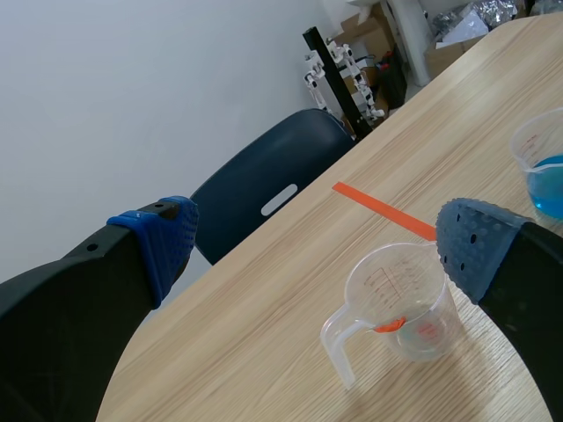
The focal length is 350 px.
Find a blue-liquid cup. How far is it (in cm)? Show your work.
Pixel: (537, 144)
Edge pixels: (536, 117), (536, 207)
Size in pixels = 207 − 117 = 90 px
True size ≈ 9.4 cm
Distance from the camera = focal length × true size ÷ size in pixels = 350 × 9.4 ÷ 90 = 36.6 cm
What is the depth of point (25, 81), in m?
0.863
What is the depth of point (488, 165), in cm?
46.4
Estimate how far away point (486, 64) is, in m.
0.649
